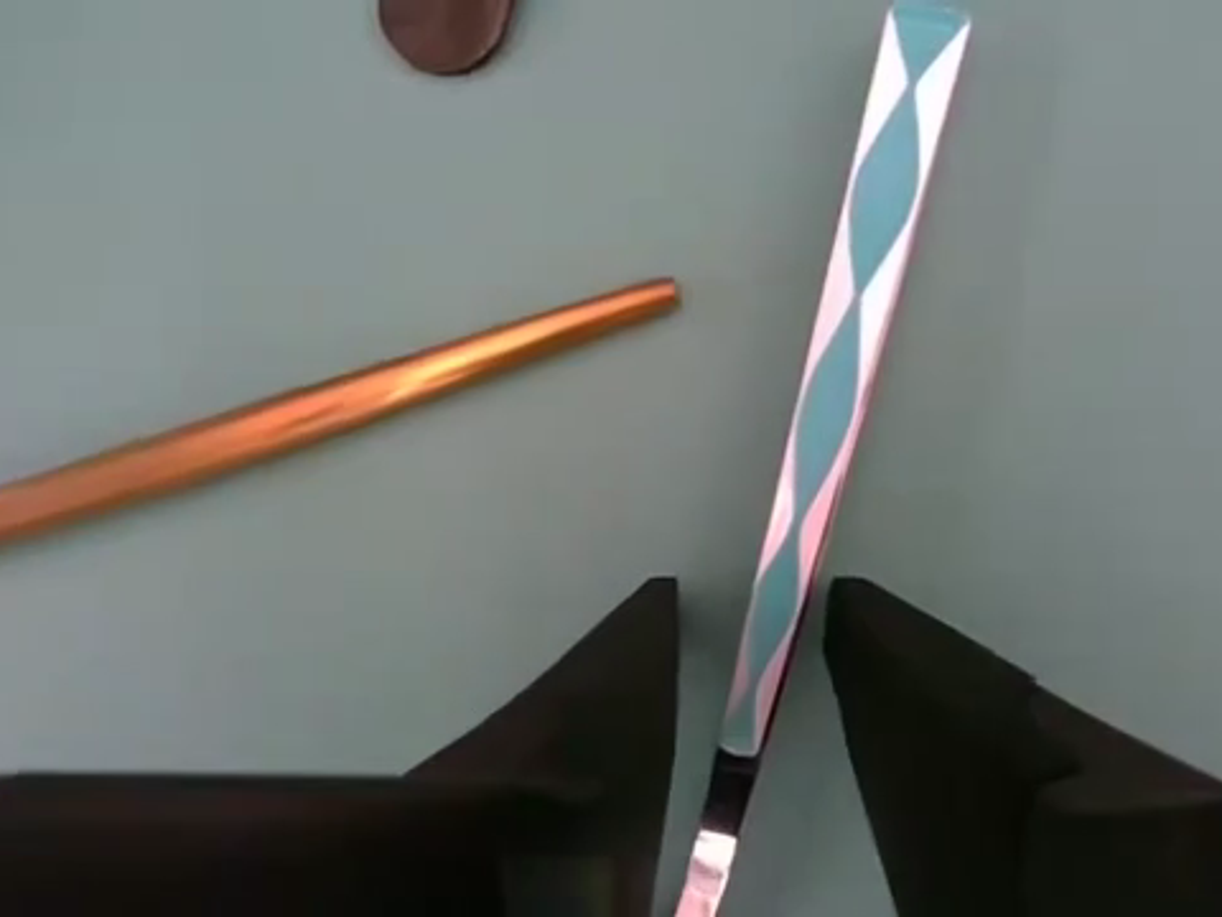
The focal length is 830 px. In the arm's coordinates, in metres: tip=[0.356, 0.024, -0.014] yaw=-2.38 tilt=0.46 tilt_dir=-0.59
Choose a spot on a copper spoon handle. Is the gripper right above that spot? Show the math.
Copper spoon handle: at (260, 439)
Going straight down, the gripper lands at: (753, 611)
Offset right in the image: about -0.064 m
Offset up in the image: about 0.023 m
Image right, in the arm's axes = (cos(yaw), sin(yaw)) = (cos(-2.38), sin(-2.38)) = (-0.724, -0.690)
Image up, in the arm's axes = (-sin(yaw), cos(yaw)) = (0.690, -0.724)
Move = offset right * image right + offset up * image up = -0.064 * (-0.724, -0.690) + 0.023 * (0.690, -0.724) = (0.062, 0.028) m
New position = tip + move = (0.356, 0.024) + (0.062, 0.028) = (0.418, 0.052) m
Distance to move = sqrt(0.062^2 + 0.028^2) = 0.068 m
Lined up (within 0.02 m)? 0.068 >= 0.02, so no
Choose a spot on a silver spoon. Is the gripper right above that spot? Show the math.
Silver spoon: at (836, 406)
Going straight down, the gripper lands at: (753, 611)
Offset right in the image: about 0.011 m
Offset up in the image: about 0.026 m
Image right, in the arm's axes = (cos(yaw), sin(yaw)) = (cos(-2.38), sin(-2.38)) = (-0.724, -0.690)
Image up, in the arm's axes = (-sin(yaw), cos(yaw)) = (0.690, -0.724)
Move = offset right * image right + offset up * image up = 0.011 * (-0.724, -0.690) + 0.026 * (0.690, -0.724) = (0.010, -0.026) m
New position = tip + move = (0.356, 0.024) + (0.010, -0.026) = (0.366, -0.002) m
Distance to move = sqrt(0.010^2 + (-0.026)^2) = 0.028 m
Lined up (within 0.02 m)? 0.028 >= 0.02, so no
